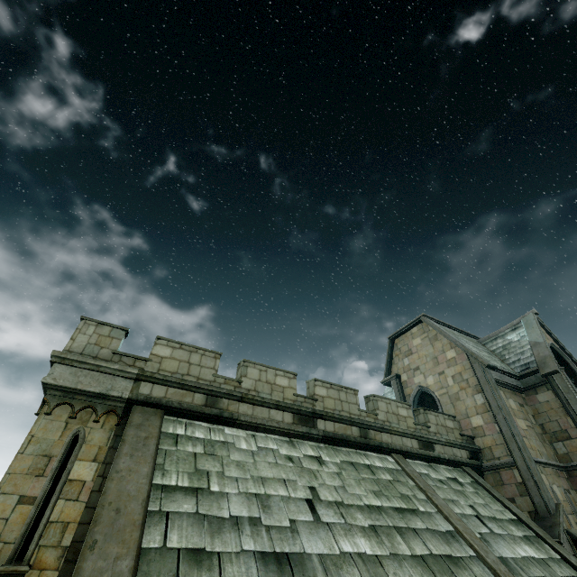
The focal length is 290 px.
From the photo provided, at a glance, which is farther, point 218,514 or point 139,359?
point 139,359

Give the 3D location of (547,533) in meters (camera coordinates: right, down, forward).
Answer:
(9.06, 8.56, 10.09)

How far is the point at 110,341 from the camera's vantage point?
8.58 meters

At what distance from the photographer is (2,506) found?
233 inches

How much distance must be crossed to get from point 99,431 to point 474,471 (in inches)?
577

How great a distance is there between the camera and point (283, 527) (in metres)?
6.23

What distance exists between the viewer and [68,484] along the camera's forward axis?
655 centimetres

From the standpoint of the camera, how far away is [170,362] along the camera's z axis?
29.6 ft

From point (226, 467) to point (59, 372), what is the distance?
4984 millimetres

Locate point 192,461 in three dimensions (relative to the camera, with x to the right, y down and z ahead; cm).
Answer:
(-234, 421, 703)

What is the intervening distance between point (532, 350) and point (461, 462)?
310 inches

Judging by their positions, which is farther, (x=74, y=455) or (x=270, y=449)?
(x=270, y=449)

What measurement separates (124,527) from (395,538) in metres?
6.31

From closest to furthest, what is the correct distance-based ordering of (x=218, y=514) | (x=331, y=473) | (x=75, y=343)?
(x=218, y=514) → (x=75, y=343) → (x=331, y=473)

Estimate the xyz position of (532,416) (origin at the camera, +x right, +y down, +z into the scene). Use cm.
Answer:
(1216, 636, 1438)

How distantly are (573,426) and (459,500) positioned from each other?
304 inches

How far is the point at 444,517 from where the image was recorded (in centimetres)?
877

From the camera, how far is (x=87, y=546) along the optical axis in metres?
4.39

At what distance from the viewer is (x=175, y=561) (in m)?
4.80

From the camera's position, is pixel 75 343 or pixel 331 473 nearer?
pixel 75 343

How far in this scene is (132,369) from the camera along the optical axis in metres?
8.25

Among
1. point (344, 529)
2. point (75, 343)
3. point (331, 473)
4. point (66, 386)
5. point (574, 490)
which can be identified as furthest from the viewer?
point (574, 490)

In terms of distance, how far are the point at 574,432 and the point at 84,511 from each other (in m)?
18.7
